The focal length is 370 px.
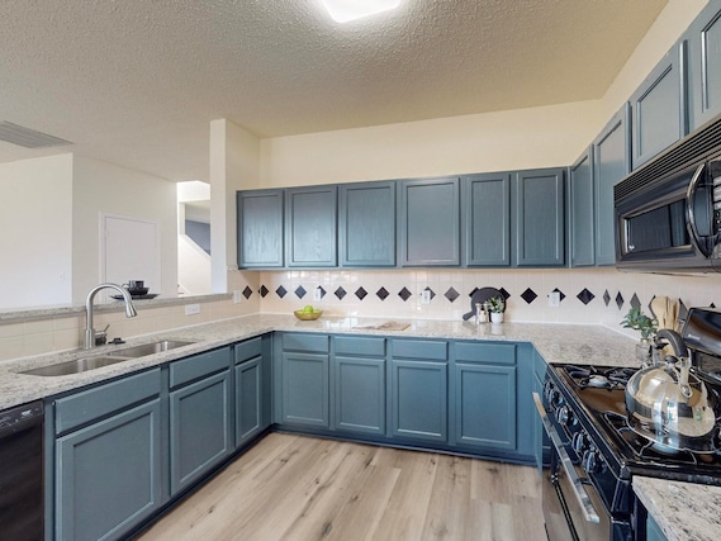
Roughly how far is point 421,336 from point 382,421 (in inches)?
27.8

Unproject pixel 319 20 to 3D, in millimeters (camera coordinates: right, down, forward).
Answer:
(-219, -1366, 2017)

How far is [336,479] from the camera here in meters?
2.32

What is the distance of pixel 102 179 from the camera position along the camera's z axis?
187 inches

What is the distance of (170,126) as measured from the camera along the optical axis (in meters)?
3.49

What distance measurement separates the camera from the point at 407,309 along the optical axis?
328cm

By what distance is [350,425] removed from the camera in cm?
276

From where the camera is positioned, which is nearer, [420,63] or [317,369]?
[420,63]

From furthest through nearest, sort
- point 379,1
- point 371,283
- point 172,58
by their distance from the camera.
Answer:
point 371,283 > point 172,58 > point 379,1

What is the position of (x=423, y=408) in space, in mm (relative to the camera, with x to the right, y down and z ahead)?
(456, 986, 2608)

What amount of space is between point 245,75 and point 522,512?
126 inches

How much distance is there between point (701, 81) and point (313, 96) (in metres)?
2.38

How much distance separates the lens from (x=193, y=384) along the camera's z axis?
2142 millimetres

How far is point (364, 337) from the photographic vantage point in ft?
8.95

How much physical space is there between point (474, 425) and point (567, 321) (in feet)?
3.82

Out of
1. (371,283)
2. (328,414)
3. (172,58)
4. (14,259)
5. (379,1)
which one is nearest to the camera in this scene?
(379,1)

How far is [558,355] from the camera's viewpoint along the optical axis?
6.29 ft

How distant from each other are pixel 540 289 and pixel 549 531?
5.93 feet

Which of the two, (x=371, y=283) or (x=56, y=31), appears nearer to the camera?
(x=56, y=31)

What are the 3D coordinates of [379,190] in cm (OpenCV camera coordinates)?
(16, -66, 301)

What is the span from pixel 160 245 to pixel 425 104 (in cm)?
443

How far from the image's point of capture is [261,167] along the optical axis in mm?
3787

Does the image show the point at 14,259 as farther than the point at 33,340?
Yes
